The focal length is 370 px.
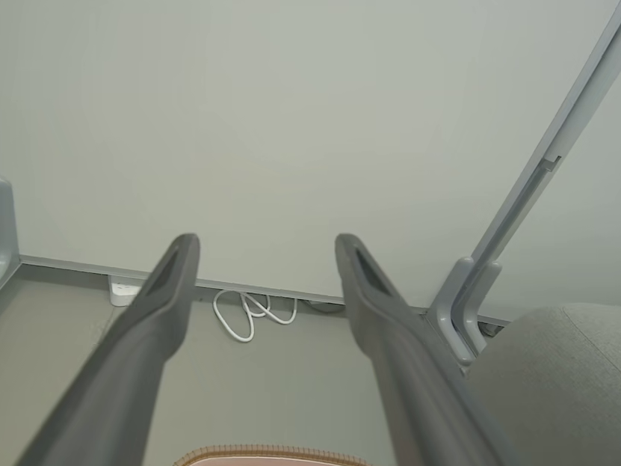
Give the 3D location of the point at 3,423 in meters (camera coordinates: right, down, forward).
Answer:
(-0.450, 0.283, 0.494)

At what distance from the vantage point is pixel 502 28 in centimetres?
59.9

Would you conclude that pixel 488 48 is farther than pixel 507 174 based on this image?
No

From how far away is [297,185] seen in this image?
2.260 feet

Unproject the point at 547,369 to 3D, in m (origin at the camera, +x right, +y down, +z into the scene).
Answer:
(0.333, 0.191, 0.538)

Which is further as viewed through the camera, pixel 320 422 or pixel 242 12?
pixel 320 422

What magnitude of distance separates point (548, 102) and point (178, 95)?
25.96 inches

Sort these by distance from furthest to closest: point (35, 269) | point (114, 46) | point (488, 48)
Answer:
point (35, 269) > point (488, 48) > point (114, 46)

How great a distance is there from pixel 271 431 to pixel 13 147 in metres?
0.650

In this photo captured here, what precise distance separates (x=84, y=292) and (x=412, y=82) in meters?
0.766

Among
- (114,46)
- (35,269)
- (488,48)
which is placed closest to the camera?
(114,46)

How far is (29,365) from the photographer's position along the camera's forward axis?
1.895ft

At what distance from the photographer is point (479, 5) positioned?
573 millimetres

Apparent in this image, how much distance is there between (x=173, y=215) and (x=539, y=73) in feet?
2.324

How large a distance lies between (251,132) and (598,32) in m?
0.619

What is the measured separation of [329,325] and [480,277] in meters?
0.373

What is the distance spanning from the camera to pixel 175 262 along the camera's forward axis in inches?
3.69

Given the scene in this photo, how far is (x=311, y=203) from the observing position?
71.4 cm

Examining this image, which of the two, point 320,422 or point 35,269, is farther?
point 35,269

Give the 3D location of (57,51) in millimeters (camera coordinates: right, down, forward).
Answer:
(-380, -274, 499)

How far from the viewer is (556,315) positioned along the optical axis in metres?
0.582

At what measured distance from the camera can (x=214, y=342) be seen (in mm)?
743

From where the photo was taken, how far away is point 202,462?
1.351 feet
